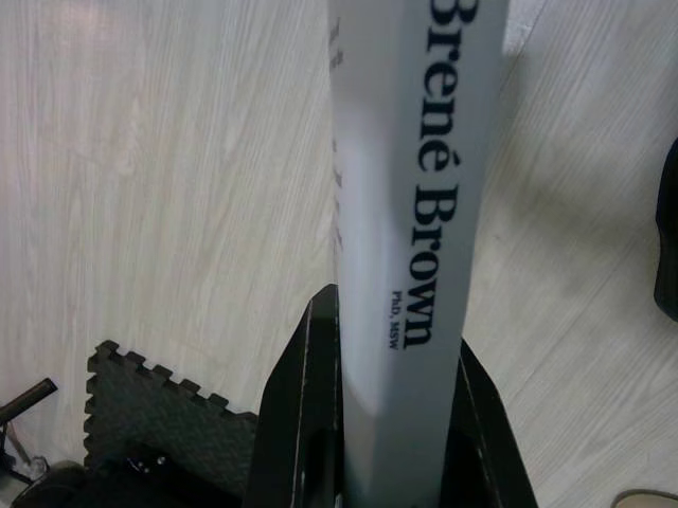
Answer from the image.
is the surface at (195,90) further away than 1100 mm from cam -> No
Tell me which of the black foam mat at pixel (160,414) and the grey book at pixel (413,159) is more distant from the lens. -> black foam mat
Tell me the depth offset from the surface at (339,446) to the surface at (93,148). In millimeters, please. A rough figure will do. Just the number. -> 515
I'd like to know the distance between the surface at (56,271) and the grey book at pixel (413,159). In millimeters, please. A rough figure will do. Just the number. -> 801
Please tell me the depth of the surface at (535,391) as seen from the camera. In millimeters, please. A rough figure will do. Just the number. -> 513
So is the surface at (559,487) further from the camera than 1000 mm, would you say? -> No
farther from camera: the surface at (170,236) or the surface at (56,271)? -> surface at (56,271)
